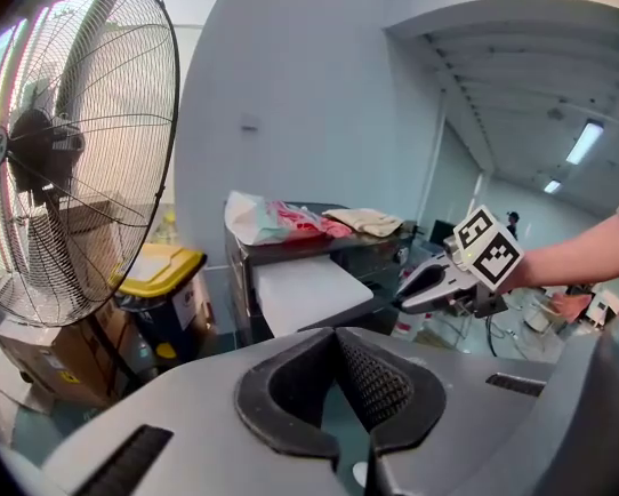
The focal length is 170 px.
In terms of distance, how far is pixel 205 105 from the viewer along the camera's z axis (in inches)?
24.95

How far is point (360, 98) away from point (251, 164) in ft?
2.937

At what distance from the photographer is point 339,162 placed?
110.8 centimetres

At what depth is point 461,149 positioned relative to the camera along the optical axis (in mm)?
2188

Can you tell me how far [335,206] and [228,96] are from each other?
794 millimetres

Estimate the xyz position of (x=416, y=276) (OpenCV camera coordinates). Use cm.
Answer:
(18.5, 5.0, 26.5)

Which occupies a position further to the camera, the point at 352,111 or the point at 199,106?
the point at 352,111

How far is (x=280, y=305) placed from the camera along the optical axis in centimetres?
25.3

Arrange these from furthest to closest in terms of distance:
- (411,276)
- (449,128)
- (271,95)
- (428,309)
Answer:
(449,128) > (271,95) > (411,276) > (428,309)

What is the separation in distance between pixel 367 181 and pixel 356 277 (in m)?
1.096

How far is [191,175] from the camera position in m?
0.747

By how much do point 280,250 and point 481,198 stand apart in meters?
5.944

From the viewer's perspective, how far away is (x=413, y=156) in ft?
4.804

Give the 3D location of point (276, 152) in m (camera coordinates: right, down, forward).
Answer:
(-0.193, -0.537, 0.901)

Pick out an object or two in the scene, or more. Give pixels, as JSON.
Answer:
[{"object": "yellow-lidded bin", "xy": [160, 273]}, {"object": "large fan", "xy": [40, 148]}]

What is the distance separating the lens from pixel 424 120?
1.333 meters

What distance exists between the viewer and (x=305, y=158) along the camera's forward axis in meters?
0.987

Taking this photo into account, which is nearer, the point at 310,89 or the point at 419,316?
the point at 310,89
